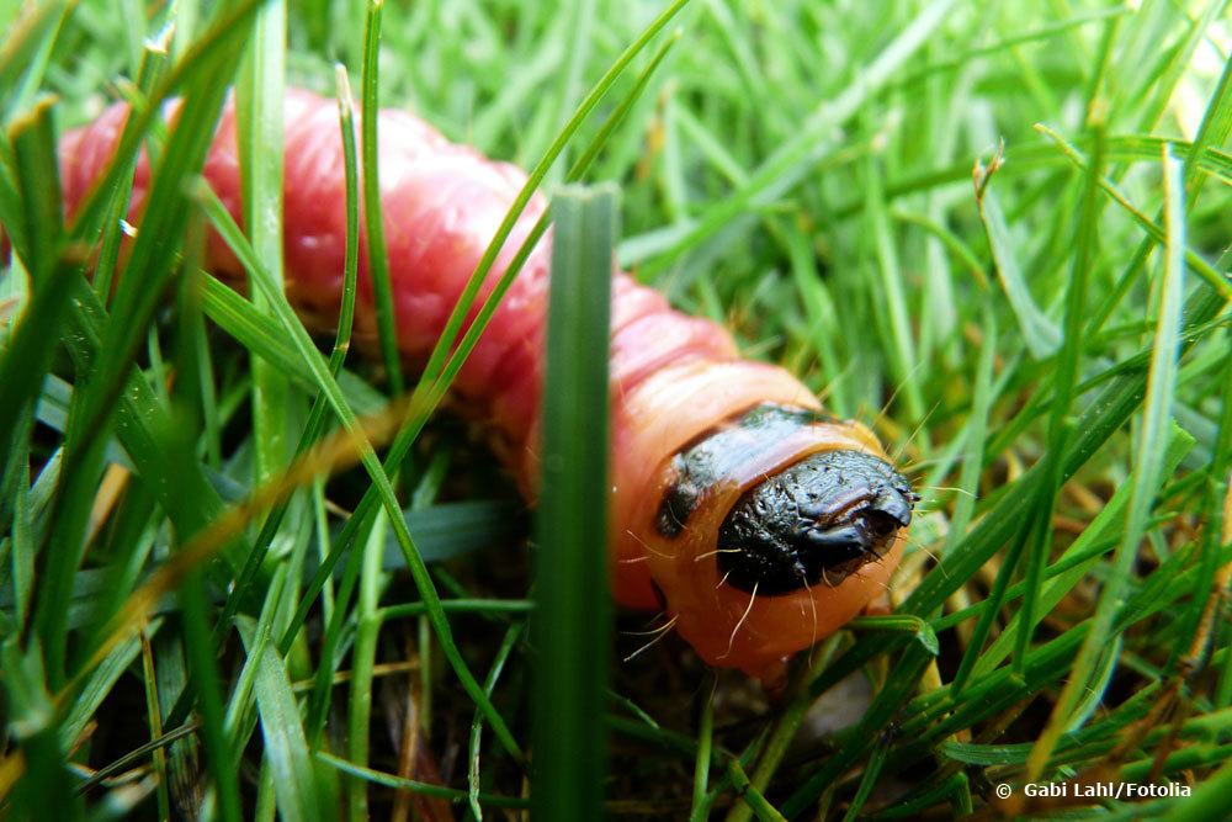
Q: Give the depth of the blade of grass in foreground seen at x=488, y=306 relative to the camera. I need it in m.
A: 0.060 m.
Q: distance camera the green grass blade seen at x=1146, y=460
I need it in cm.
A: 5.4 cm.
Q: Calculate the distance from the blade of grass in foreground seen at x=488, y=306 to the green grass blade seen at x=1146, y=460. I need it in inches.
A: 1.3 in.
